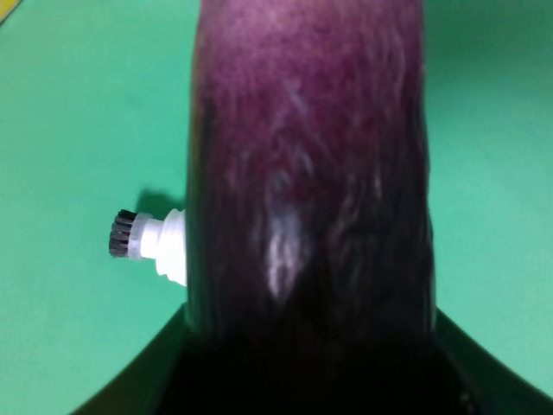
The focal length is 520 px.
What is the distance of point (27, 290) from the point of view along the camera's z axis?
0.315m

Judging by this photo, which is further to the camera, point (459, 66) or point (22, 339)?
point (22, 339)

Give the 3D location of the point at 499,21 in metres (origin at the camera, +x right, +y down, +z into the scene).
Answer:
(0.118, -0.097, 0.280)

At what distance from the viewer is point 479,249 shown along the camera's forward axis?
292mm

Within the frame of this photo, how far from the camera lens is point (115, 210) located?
306 mm

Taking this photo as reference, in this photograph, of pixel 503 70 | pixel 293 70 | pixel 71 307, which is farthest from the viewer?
pixel 71 307

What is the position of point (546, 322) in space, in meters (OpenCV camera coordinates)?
(0.150, 0.065, 0.293)

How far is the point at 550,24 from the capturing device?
0.278m

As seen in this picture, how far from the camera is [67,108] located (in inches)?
11.90

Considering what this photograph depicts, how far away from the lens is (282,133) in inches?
3.21

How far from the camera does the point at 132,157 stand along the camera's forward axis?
30.2cm

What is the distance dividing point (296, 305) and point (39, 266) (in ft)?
0.892

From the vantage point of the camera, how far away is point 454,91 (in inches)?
11.23

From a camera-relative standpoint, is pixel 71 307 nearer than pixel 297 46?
No

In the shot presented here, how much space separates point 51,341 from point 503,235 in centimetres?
26.8

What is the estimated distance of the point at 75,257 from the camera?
0.310m

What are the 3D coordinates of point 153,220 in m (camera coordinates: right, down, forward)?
(-0.065, 0.009, 0.281)

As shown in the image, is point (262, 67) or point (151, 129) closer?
point (262, 67)

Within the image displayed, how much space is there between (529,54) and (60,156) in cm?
26.4

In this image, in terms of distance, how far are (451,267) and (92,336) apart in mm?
212

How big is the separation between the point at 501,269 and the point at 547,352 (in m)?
0.053

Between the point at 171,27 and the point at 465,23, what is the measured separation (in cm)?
15.9

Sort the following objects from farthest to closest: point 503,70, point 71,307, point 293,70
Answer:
point 71,307
point 503,70
point 293,70
